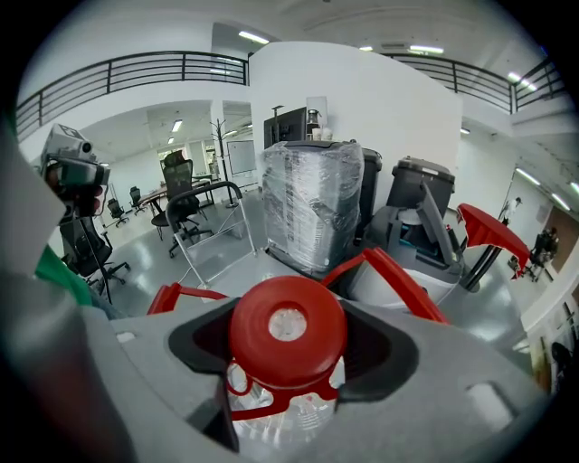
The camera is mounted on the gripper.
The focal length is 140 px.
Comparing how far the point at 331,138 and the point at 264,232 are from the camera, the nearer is the point at 331,138.
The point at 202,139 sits 5.65 meters from the camera.
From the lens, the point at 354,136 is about 1.54 meters away.
